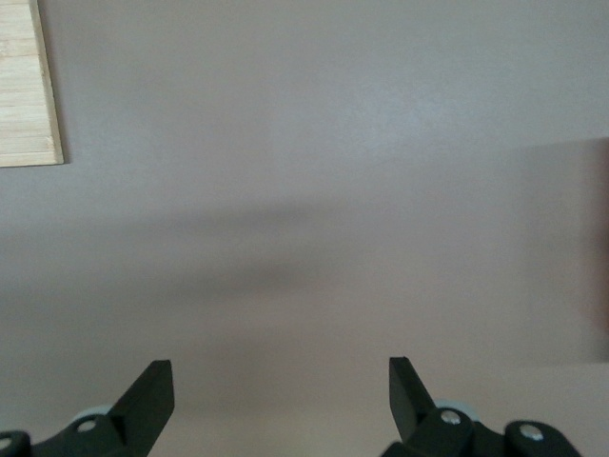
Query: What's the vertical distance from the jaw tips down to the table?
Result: ~39.0 cm
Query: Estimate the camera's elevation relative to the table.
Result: ~53.9 cm
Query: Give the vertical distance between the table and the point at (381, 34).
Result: ~0.0 cm
